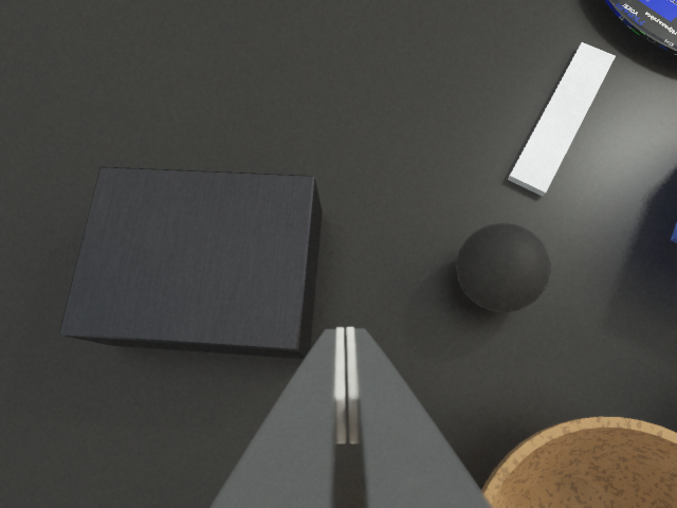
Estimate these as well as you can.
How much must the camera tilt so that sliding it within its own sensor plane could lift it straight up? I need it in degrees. about 73 deg
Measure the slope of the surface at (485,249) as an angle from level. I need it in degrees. about 37 deg
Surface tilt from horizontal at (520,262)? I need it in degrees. about 11 deg
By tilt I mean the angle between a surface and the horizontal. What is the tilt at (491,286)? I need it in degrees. about 49 deg
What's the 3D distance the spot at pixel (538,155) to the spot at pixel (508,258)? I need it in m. about 0.092 meters
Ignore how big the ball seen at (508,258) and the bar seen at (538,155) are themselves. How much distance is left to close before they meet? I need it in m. about 0.039 meters
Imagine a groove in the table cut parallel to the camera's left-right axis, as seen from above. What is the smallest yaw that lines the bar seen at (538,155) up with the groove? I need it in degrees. about 59 deg
